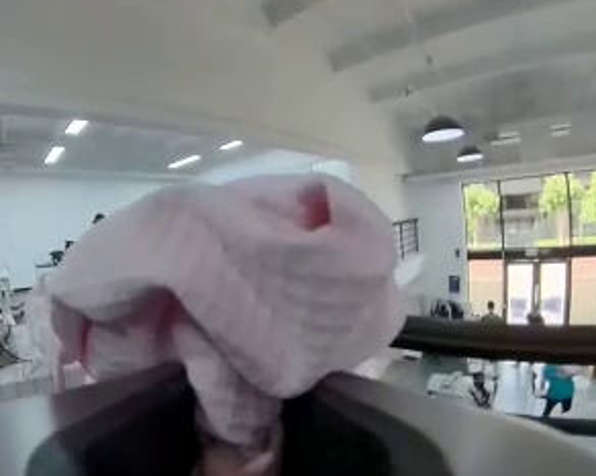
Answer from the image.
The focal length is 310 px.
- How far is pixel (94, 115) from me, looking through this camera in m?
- Approximately 1.83 m
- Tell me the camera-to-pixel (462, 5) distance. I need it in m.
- Approximately 3.13 m
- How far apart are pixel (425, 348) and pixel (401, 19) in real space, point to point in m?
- Approximately 4.22 m
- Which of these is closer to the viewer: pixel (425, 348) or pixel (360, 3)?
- Pixel (425, 348)
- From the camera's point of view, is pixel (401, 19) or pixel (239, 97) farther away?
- Pixel (401, 19)
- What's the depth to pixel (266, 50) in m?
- Approximately 3.32 m
